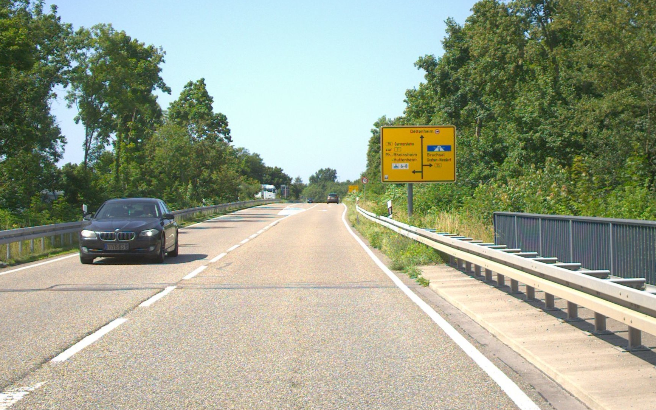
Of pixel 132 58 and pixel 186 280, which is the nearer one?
pixel 186 280

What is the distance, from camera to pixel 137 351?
473 inches

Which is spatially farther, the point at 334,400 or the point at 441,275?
the point at 441,275

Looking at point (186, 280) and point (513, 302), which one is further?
point (186, 280)

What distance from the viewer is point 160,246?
2976 centimetres

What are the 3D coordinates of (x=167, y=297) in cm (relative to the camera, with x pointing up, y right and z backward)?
(-129, -224, -1811)

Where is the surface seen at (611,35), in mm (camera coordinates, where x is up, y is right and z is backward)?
(4604, 7786, -35512)

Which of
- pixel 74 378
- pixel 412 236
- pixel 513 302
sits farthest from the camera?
pixel 412 236

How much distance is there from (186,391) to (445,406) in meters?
2.00

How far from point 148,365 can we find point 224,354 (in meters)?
0.95

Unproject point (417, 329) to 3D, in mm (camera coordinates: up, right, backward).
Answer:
(-1339, 978, -14064)

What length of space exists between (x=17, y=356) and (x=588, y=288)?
5.26m

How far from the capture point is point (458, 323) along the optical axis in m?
14.6

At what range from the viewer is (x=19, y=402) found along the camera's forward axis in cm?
909

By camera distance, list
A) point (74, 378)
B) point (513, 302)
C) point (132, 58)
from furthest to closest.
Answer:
point (132, 58)
point (513, 302)
point (74, 378)

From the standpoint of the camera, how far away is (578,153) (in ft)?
130

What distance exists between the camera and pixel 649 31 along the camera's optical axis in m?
35.6

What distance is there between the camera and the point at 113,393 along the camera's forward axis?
9.52 m

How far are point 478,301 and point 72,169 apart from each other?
51.9 metres

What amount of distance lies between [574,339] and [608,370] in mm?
2183

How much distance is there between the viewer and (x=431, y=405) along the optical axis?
9.05 metres

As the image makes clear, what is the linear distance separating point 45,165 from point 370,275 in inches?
1762

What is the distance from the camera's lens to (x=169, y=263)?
27.2 m
